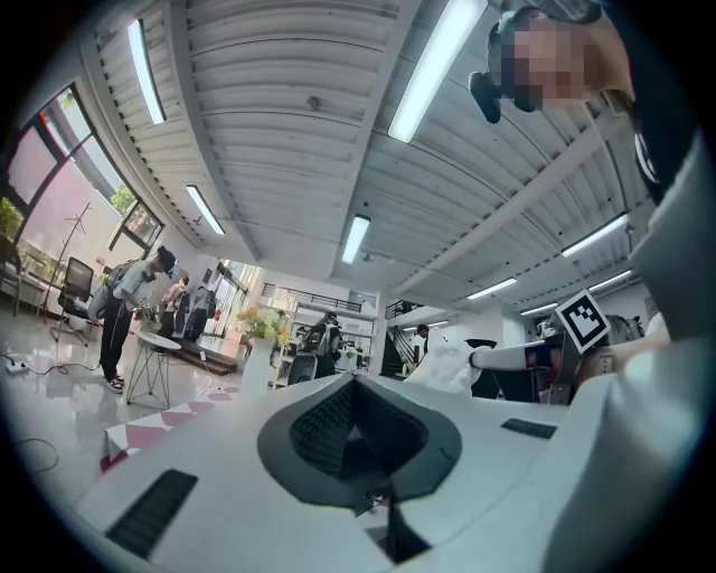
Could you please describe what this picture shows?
A fisheye view from a gripper shows a bright, white-ceilinged room with long ceiling lights, several people standing around, a vase of flowers, and a person with a blurred face leaning in at the upper right.
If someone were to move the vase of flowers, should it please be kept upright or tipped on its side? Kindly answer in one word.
Upright
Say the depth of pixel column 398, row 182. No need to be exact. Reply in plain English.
The estimated depth of pixel column 398, row 182 from the camera is 1.8 m.
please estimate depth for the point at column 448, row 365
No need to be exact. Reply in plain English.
The point at column 448, row 365 is at a depth of 0.2 m.
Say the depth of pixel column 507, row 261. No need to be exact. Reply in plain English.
Pixel column 507, row 261 sits 2.7 m from the camera.
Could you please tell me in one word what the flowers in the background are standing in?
Vase
